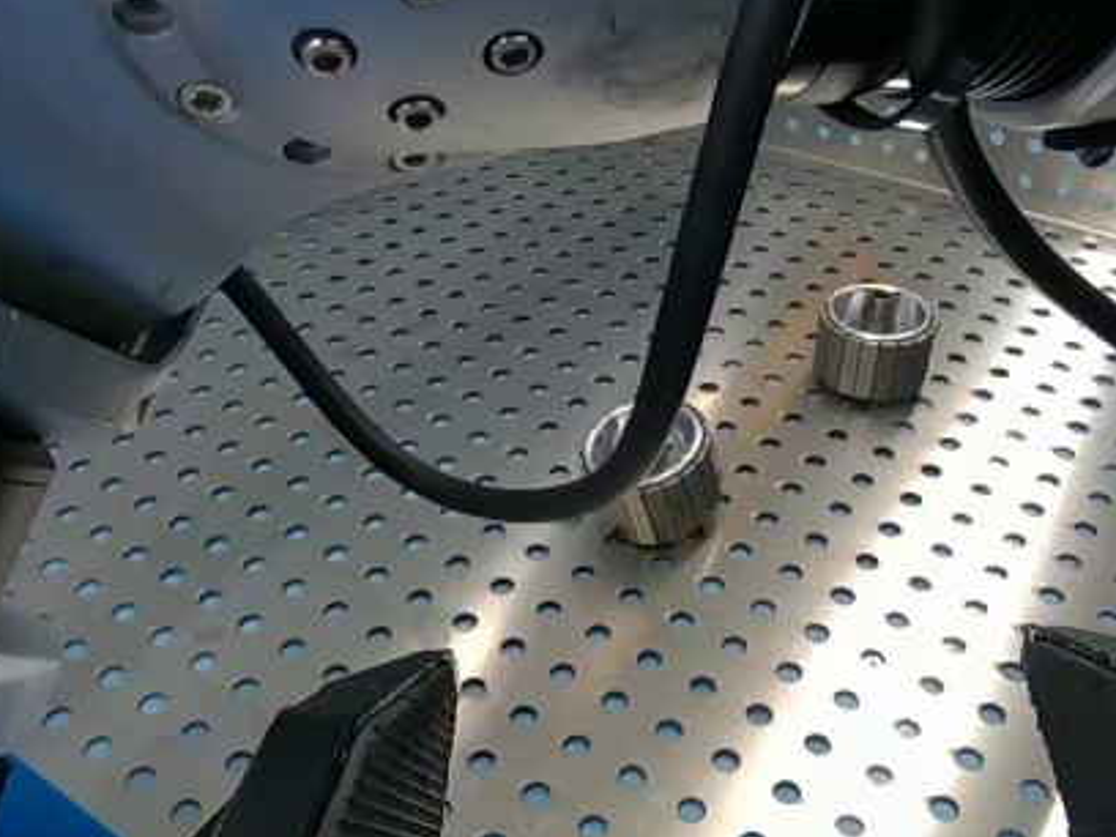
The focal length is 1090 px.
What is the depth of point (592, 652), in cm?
27.3
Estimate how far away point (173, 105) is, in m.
0.12
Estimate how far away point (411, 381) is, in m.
0.35
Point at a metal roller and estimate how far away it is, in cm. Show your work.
Pixel: (876, 326)
Endpoints: (816, 343), (931, 343)
Span in the image = 931 − 816 = 115 px
Physical span ≈ 3.5 cm
Distance from the camera = focal length × physical span / span in the image = 1090 × 3.5 / 115 = 33.2 cm
